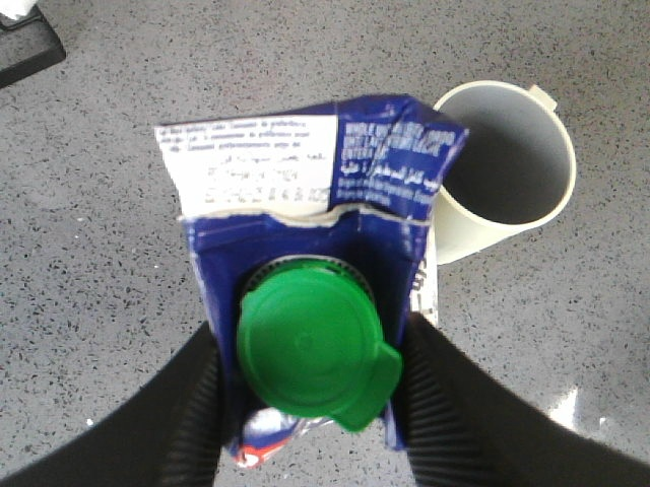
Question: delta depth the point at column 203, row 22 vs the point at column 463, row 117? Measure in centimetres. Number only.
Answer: 7.2

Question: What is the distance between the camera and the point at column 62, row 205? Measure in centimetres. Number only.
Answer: 30.4

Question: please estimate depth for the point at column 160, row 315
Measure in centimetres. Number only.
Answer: 29.7

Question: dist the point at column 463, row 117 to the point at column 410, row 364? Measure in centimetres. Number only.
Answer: 21.8

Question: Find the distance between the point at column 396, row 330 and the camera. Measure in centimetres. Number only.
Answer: 10.7

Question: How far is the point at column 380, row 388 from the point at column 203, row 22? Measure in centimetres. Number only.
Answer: 33.3

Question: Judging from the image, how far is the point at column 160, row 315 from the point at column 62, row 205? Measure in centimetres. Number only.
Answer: 9.0

